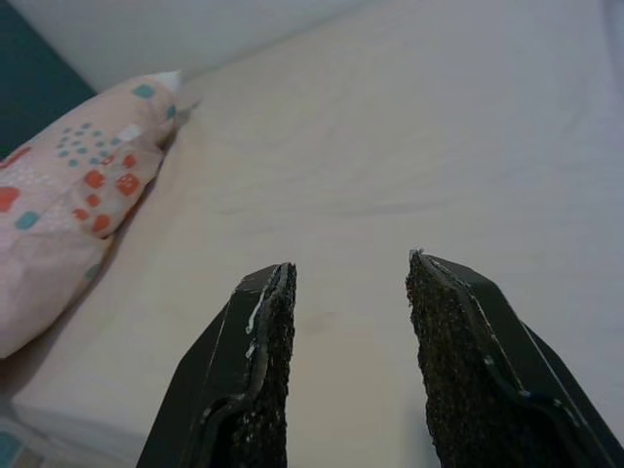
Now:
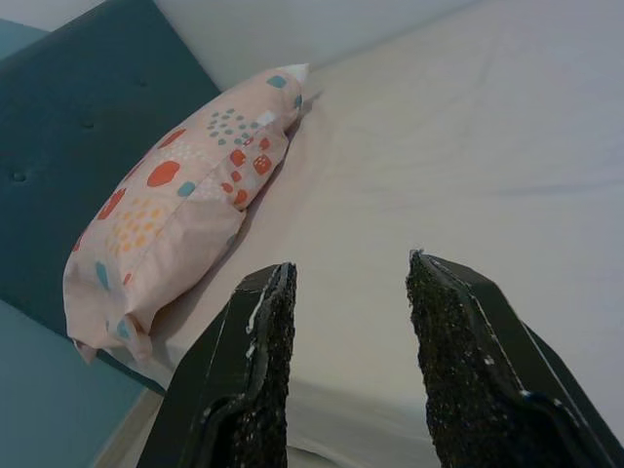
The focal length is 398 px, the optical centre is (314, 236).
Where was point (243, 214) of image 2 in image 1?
[107, 240]
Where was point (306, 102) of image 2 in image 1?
[182, 113]
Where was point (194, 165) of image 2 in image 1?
[38, 191]
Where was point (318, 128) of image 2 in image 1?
[193, 140]
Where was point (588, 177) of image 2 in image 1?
[426, 195]
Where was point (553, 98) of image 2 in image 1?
[403, 112]
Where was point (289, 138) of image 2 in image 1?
[164, 152]
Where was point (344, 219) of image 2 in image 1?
[207, 244]
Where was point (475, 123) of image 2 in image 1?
[336, 136]
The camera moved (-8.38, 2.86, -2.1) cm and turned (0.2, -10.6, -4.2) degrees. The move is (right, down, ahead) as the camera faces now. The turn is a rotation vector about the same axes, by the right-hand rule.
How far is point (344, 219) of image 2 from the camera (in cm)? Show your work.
Match in image 1: (207, 244)
Lens distortion: small
Corrected for the turn = (207, 244) rotated by (-0.2, 10.6, 4.2) degrees = (283, 240)
Parallax in x = 283 − 344 = -61 px
Pixels from centre = 283 − 314 = -31 px
Depth = (focal length × move right − pixels from centre × move ahead) ÷ parallax = (398 × (-8.38) − (-31) × (-2.1)) ÷ (-61) = (-3335.24 − 65.1) ÷ (-61) = -3400.34 ÷ (-61) = 55.7 cm
